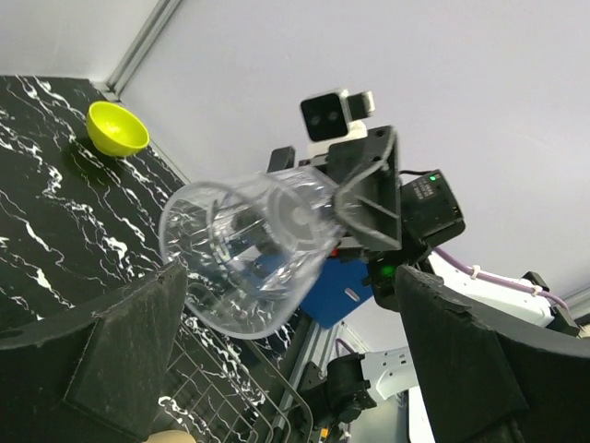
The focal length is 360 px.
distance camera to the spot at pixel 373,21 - 673 mm
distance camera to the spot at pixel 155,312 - 114 mm
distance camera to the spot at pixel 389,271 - 379 mm
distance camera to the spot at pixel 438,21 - 648 mm
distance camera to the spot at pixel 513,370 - 71 mm
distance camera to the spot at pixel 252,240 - 161 mm
